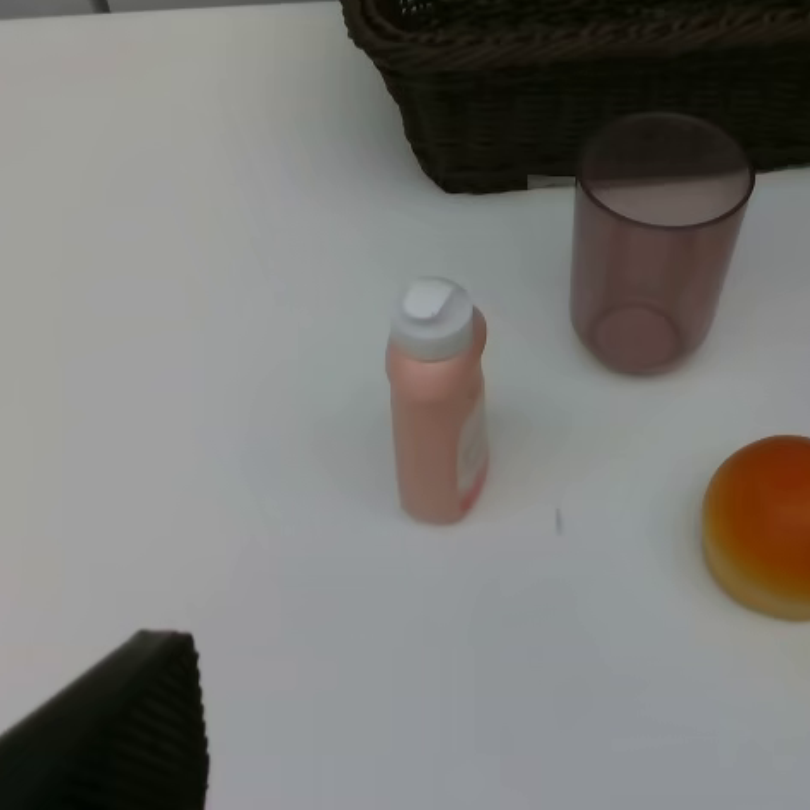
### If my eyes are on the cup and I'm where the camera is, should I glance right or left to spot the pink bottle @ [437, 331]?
left

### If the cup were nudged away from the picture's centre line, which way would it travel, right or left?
right

